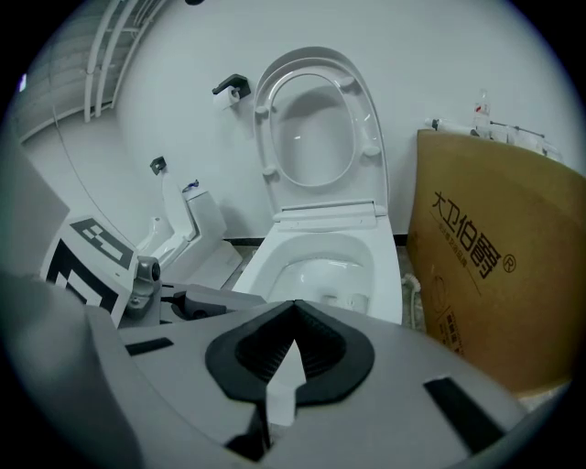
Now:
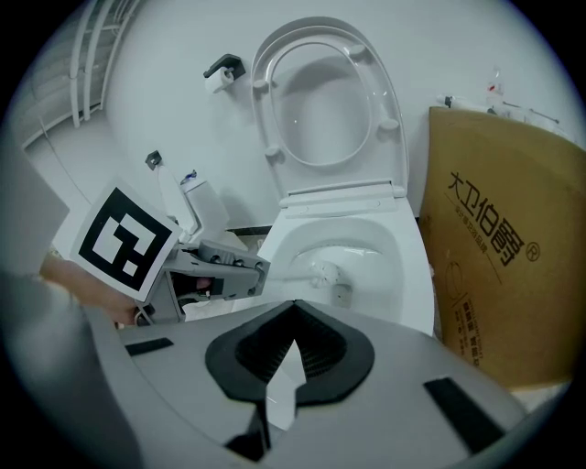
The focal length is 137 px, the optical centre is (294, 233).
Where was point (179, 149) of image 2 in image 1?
[183, 158]
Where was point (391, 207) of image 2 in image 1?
[372, 225]
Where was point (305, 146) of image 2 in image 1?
[298, 167]
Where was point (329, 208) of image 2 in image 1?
[316, 224]
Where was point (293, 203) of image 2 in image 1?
[285, 218]
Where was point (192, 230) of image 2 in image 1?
[190, 237]
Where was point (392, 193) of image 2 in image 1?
[374, 212]
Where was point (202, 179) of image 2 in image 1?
[204, 190]
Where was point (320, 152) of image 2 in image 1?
[311, 174]
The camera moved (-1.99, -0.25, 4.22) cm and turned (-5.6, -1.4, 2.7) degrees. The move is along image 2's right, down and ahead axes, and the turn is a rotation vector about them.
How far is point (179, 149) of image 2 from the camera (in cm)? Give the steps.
Same point in image 1: (183, 158)
Lens distortion: too large to triangulate
Depth by eye: about 81.5 cm
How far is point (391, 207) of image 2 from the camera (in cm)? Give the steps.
Same point in image 1: (372, 225)
Lens distortion: too large to triangulate
Depth by eye: about 28.9 cm
